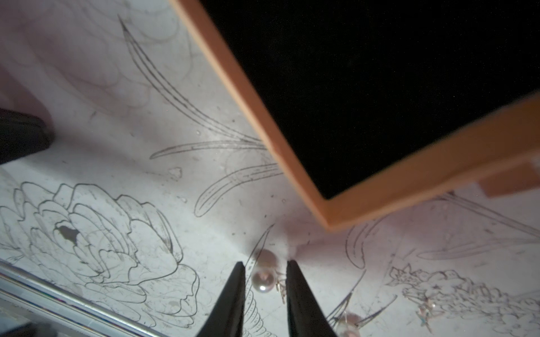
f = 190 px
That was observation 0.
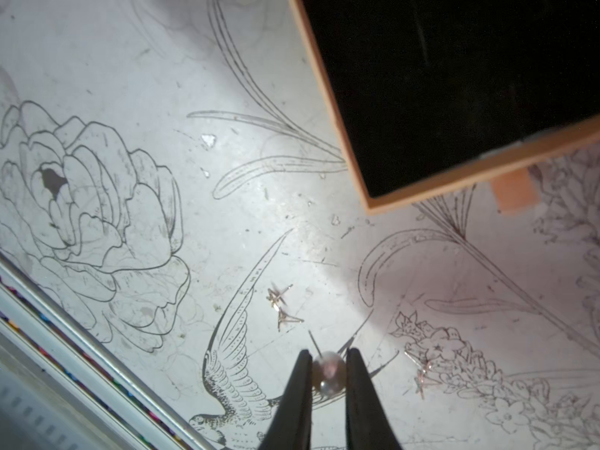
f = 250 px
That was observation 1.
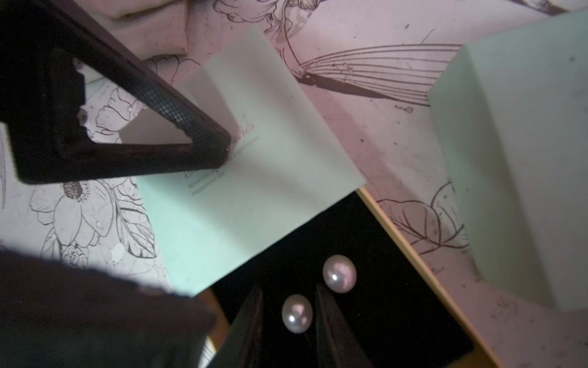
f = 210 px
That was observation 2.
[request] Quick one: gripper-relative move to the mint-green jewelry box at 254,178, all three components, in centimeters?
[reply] 1.6 cm to the left, 4.8 cm up, 1.9 cm forward.
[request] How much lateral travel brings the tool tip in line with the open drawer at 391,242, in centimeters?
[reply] 4.4 cm to the right.
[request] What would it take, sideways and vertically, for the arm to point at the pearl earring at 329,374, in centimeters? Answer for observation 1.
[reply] 0.0 cm to the left, 0.2 cm down.
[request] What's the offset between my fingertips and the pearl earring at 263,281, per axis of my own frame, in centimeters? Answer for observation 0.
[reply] 0.2 cm to the left, 1.2 cm down, 0.4 cm forward.
